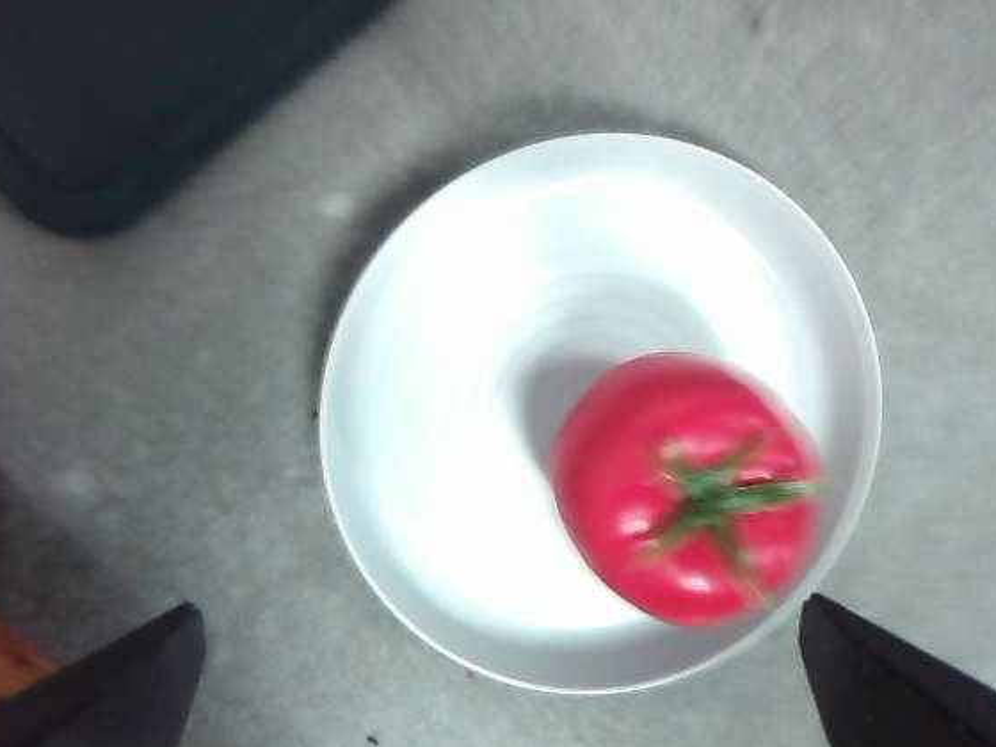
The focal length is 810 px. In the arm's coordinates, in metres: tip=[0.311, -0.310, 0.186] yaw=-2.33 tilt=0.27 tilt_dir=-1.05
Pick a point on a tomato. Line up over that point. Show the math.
Tomato: at (683, 472)
Spot straight below the gripper: (474, 468)
Error right in the picture ≈ 0.057 m
Error up in the picture ≈ 0.007 m
Picture right, in the arm's axes = (cos(yaw), sin(yaw)) = (cos(-2.33), sin(-2.33)) = (-0.688, -0.725)
Picture up, in the arm's axes = (-sin(yaw), cos(yaw)) = (0.725, -0.688)
Move = error right * picture right + error up * picture up = 0.057 * (-0.688, -0.725) + 0.007 * (0.725, -0.688) = (-0.034, -0.046) m
Goal = tip + move = (0.311, -0.310) + (-0.034, -0.046) = (0.277, -0.356) m
Length of the move = sqrt((-0.034)^2 + (-0.046)^2) = 0.057 m
Lined up to begin with (within 0.02 m)? 0.057 >= 0.02, so no
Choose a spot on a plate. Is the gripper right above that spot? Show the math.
Plate: at (586, 253)
Spot straight below the gripper: (474, 468)
Error right in the picture ≈ 0.039 m
Error up in the picture ≈ 0.073 m
Picture right, in the arm's axes = (cos(yaw), sin(yaw)) = (cos(-2.33), sin(-2.33)) = (-0.688, -0.725)
Picture up, in the arm's axes = (-sin(yaw), cos(yaw)) = (0.725, -0.688)
Move = error right * picture right + error up * picture up = 0.039 * (-0.688, -0.725) + 0.073 * (0.725, -0.688) = (0.026, -0.078) m
Goal = tip + move = (0.311, -0.310) + (0.026, -0.078) = (0.337, -0.388) m
Length of the move = sqrt(0.026^2 + (-0.078)^2) = 0.082 m
Lined up (within 0.02 m)? 0.082 >= 0.02, so no
